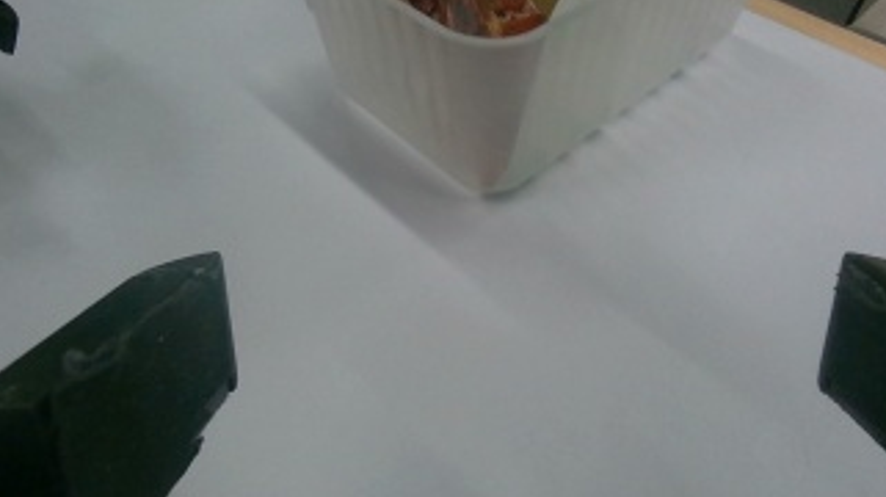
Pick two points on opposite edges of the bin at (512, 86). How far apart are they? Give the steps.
Real span: about 22.4 cm
Opposite edges: (334, 74), (729, 33)
Span in the image = sqrt((729 - 334)^2 + (74 - 33)^2) = 397 px
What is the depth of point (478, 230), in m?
0.267
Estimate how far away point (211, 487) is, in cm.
20.1
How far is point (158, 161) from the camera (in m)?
0.297
